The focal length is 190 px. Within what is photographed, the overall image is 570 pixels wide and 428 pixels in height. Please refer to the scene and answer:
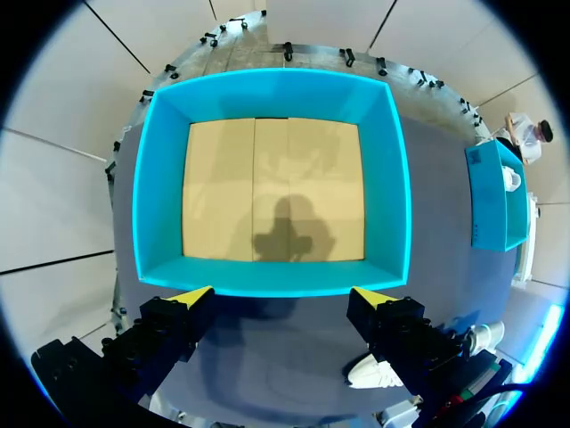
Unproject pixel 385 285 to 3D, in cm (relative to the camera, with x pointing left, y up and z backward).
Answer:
(-12.9, -8.6, -20.4)

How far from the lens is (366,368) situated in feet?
0.984

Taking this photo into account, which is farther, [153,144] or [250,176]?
[250,176]

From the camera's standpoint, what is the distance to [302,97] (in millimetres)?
270

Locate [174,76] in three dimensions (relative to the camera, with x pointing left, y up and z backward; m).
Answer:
(0.908, 1.180, -1.028)

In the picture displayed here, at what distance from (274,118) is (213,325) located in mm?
454

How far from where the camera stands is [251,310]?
34.3 centimetres

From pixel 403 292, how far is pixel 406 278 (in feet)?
0.658

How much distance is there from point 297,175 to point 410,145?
11.31 inches

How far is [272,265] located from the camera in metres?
0.318

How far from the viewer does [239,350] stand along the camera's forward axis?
1.122 feet

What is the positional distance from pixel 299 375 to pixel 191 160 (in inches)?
21.80

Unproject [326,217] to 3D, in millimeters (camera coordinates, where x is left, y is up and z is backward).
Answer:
(-79, 2, -339)

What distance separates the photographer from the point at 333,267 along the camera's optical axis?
0.301 m

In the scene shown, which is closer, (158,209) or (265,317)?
(158,209)

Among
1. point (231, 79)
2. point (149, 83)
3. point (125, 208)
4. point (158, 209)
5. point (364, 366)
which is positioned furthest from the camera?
point (149, 83)

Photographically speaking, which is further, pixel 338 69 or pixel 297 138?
pixel 338 69

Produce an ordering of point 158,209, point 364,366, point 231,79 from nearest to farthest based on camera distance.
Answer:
point 231,79 < point 158,209 < point 364,366

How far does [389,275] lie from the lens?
231 millimetres

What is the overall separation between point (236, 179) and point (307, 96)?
19.6 centimetres

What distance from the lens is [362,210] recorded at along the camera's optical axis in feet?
1.116

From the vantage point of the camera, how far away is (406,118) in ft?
1.141

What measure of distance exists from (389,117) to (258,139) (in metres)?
0.238
